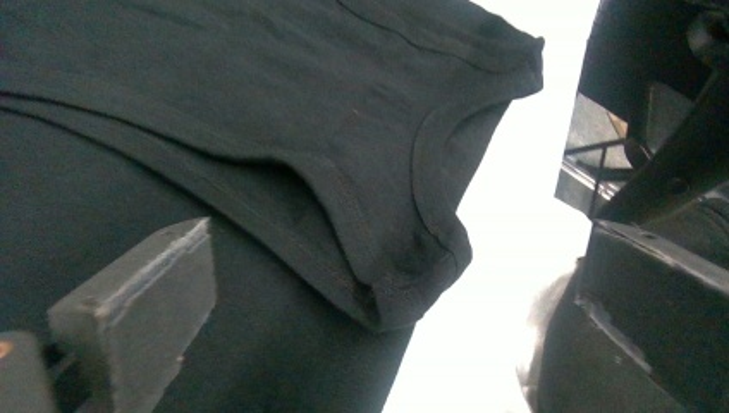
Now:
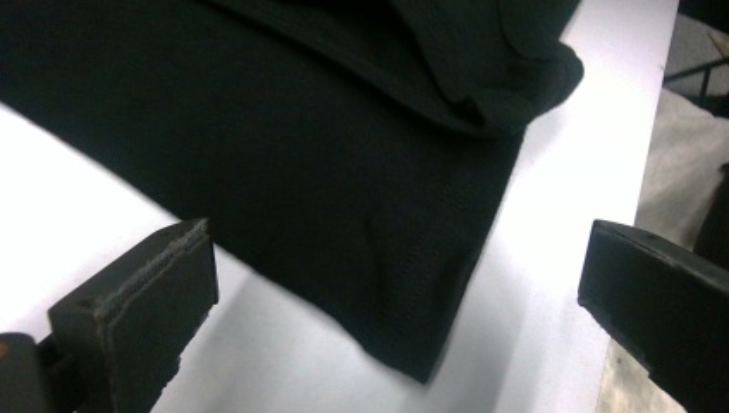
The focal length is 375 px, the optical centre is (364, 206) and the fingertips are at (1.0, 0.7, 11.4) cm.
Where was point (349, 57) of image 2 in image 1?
[269, 225]
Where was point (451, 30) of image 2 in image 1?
[363, 200]
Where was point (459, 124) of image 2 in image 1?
[360, 314]
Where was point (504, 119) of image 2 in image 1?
[397, 321]
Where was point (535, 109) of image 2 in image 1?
[425, 306]
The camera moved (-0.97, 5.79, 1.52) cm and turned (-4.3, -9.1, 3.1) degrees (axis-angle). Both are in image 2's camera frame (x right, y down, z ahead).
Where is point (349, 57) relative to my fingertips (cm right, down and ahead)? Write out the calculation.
Match in image 1: (269, 225)
Lens distortion: small
Corrected for the turn = (269, 225) rotated by (4.3, 9.1, -3.1) degrees = (331, 200)
Parallax in y = 200 − 57 = 143 px
Pixels from centre = 200 − 206 = -6 px
Depth = (focal length × move down − pixels from centre × move ahead) / parallax = (375 × 5.79 − (-6) × 1.52) / 143 = (2171.25 − (-9.12)) / 143 = 2180.37 / 143 = 15.2 cm
Right of the camera = (x − centre x) × depth / focal length = (349 − 364) × 15.2 / 375 = -0.6 cm
Down from the camera = (y − centre y) × depth / focal length = (57 − 206) × 15.2 / 375 = -6.0 cm
Offset = (right, down, depth) − fingertips = (-0.6, -6.0, 15.2) − (1.0, 0.7, 11.4) = (-1.6, -6.7, 3.8) cm
If I closed now, would that point be between the fingertips? no
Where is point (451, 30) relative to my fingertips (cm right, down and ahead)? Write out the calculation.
Match in image 1: (363, 200)
Lens distortion: small
Corrected for the turn = (363, 200) rotated by (4.3, 9.1, -3.1) degrees = (422, 170)
Parallax in y = 170 − 30 = 140 px
Pixels from centre = 170 − 206 = -36 px
Depth = (focal length × move down − pixels from centre × move ahead) / parallax = (375 × 5.79 − (-36) × 1.52) / 140 = (2171.25 − (-54.72)) / 140 = 2225.97 / 140 = 15.9 cm
Right of the camera = (x − centre x) × depth / focal length = (451 − 364) × 15.9 / 375 = 3.7 cm
Down from the camera = (y − centre y) × depth / focal length = (30 − 206) × 15.9 / 375 = -7.5 cm
Offset = (right, down, depth) − fingertips = (3.7, -7.5, 15.9) − (1.0, 0.7, 11.4) = (2.7, -8.2, 4.5) cm
If I closed now, would that point be between the fingertips? no
